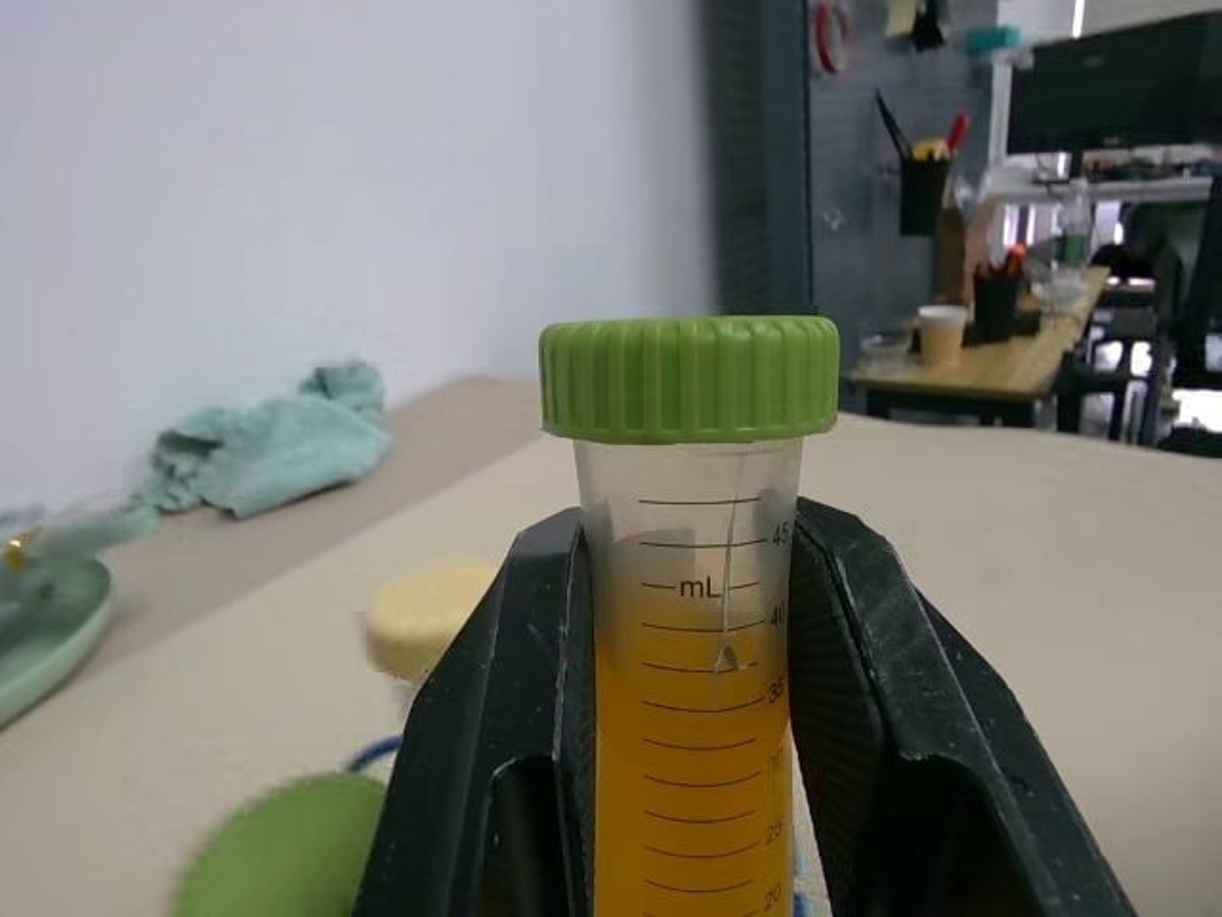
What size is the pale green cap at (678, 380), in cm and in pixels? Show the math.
Physical size ~ 3.1 cm
Edge pixels: (544, 384), (838, 377)
Apparent size = sqrt((838 - 544)**2 + (384 - 377)**2) = 294 px
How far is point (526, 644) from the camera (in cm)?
6.9
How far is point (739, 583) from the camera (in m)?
0.08
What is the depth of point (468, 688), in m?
0.07
